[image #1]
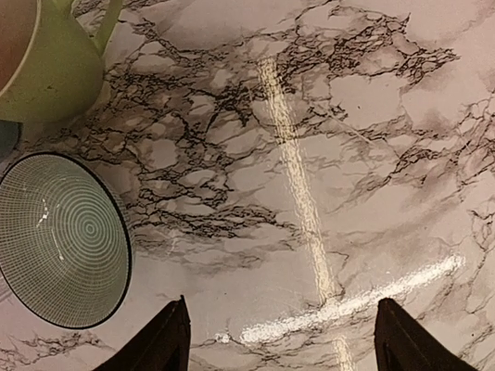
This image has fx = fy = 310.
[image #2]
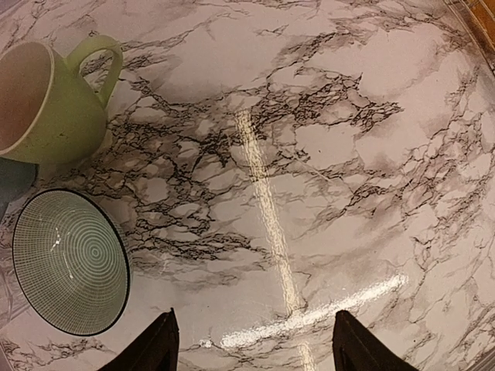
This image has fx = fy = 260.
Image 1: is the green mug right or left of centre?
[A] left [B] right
A
